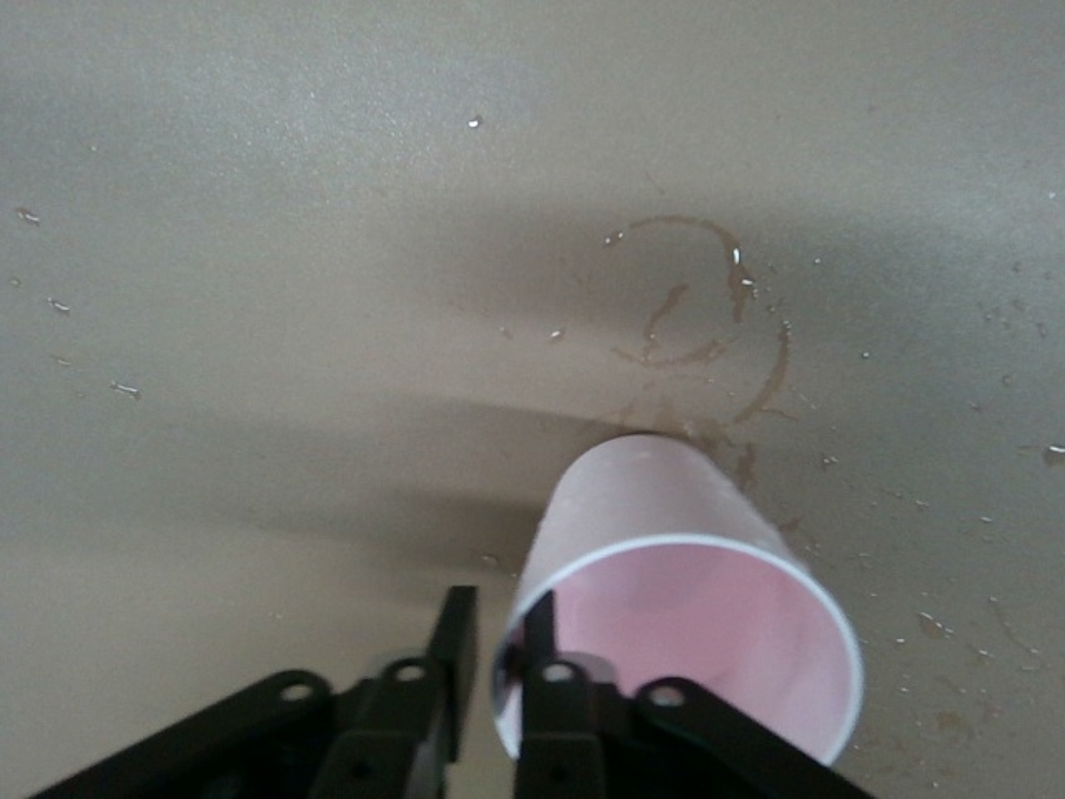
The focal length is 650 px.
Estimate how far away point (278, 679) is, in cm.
11.2
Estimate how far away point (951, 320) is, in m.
0.19
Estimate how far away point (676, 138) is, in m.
0.18
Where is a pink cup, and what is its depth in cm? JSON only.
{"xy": [674, 583], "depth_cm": 20.6}
